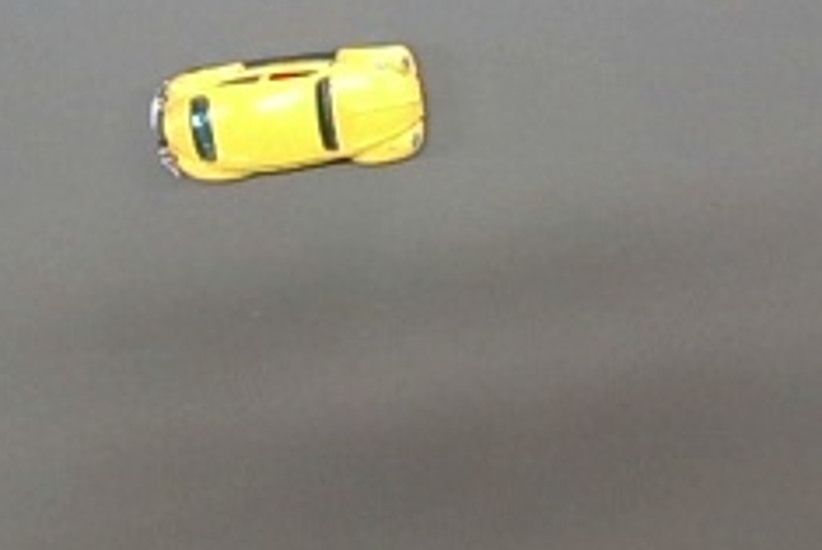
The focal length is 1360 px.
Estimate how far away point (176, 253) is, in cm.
57.5
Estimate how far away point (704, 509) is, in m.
0.597
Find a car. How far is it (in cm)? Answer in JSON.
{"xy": [285, 113], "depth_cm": 53.6}
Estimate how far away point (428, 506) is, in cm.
59.6
